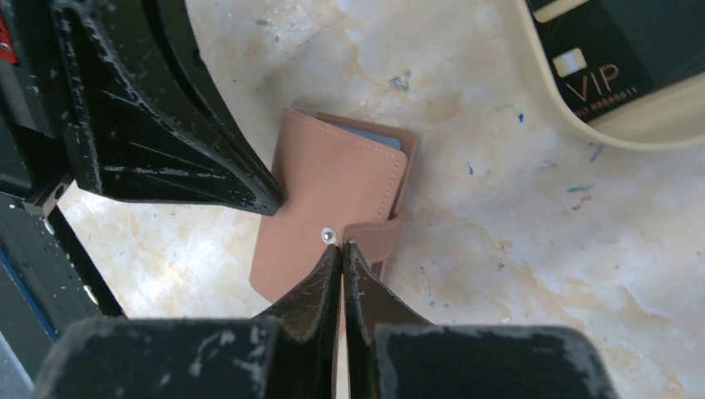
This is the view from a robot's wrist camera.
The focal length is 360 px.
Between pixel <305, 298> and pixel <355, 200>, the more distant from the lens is pixel <355, 200>.
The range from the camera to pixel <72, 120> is 119 mm.
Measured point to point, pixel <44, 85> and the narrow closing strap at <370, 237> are 125 mm apart.
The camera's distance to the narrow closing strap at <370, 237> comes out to 164 mm.
